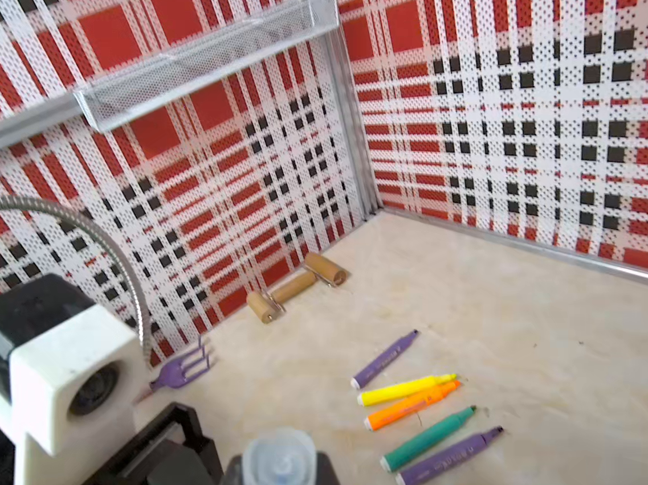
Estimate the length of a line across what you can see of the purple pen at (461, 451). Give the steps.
Real span: about 12.2 cm
Opposite edges: (397, 484), (501, 432)
Apparent span = sqrt((501 - 397)^2 + (484 - 432)^2) = 116 px
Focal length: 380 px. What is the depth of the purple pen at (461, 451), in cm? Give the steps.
Distance = focal length * real span / apparent span = 380 * 12.2 / 116 = 40.0 cm
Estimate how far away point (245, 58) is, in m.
0.630
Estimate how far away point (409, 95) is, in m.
0.713
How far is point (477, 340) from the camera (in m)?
0.510
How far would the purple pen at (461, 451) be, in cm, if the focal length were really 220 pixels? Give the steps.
Distance = focal length * real span / apparent span = 220 * 12.2 / 116 = 23.1 cm
